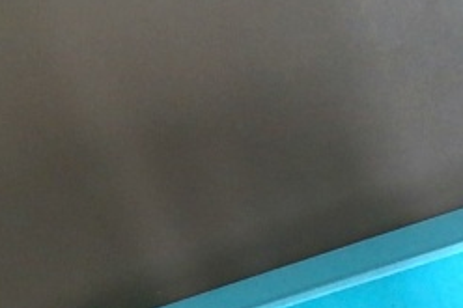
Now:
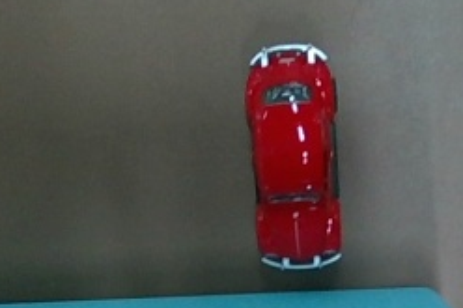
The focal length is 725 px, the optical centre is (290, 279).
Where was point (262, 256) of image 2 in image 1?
[337, 211]
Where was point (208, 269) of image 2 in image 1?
[296, 238]
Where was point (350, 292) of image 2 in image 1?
[434, 218]
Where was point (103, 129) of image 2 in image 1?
[166, 134]
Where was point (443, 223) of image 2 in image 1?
out of view
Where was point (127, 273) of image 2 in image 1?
[223, 262]
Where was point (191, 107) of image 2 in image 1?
[240, 89]
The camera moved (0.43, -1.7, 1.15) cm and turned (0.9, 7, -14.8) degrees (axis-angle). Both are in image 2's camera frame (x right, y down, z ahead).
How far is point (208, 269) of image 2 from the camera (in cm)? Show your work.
Match in image 1: (296, 238)
Lens distortion: small
Without the rotation = (296, 238) rotated by (-0.9, -7, 14.8) degrees = (217, 241)
Disparity in y = 241 − 269 = -28 px
Pixels from centre = 241 − 279 = -38 px
Depth = (focal length × move down − pixels from centre × move ahead) / disparity = (725 × (-1.7) − (-38) × 1.15) / (-28) = (-1232.5 − (-43.7)) / (-28) = -1188.8 / (-28) = 42.5 cm
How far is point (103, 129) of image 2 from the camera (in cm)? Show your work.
Match in image 1: (166, 134)
Lens distortion: small
Without the rotation = (166, 134) rotated by (-0.9, -7, 14.8) degrees = (115, 103)
Disparity in y = 103 − 129 = -26 px
Pixels from centre = 103 − 279 = -176 px
Depth = (focal length × move down − pixels from centre × move ahead) / disparity = (725 × (-1.7) − (-176) × 1.15) / (-26) = (-1232.5 − (-202.4)) / (-26) = -1030.1 / (-26) = 39.6 cm
